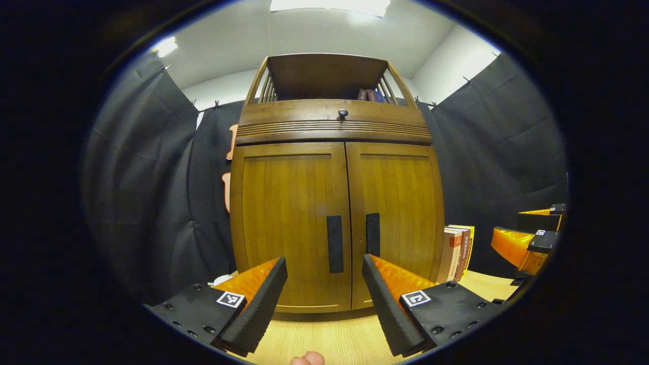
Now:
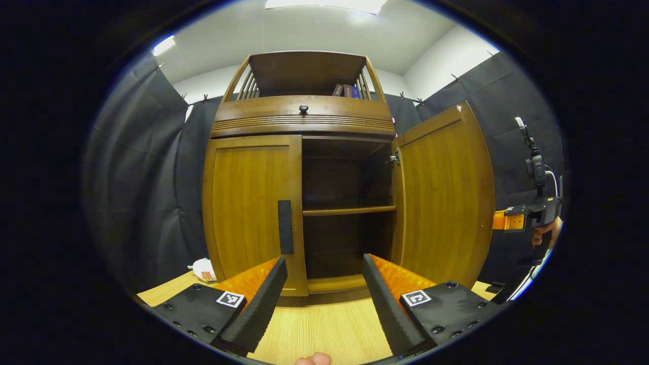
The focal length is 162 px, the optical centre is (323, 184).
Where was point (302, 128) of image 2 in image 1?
[343, 134]
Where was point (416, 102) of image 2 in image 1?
[430, 106]
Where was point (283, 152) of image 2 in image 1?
[325, 162]
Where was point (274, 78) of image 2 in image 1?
[293, 82]
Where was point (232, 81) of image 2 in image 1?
[253, 84]
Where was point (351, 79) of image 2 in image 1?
[372, 84]
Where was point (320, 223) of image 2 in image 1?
hidden
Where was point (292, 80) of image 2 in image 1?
[312, 85]
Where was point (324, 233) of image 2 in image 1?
hidden
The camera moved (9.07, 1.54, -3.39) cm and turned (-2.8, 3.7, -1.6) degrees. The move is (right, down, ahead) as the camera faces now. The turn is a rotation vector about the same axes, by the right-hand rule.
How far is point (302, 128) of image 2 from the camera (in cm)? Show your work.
Match in image 1: (343, 134)
Lens distortion: too large to triangulate
Depth ≈ 43.6 cm
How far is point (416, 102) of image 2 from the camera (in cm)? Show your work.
Match in image 1: (430, 106)
Lens distortion: too large to triangulate
Depth ≈ 125.5 cm
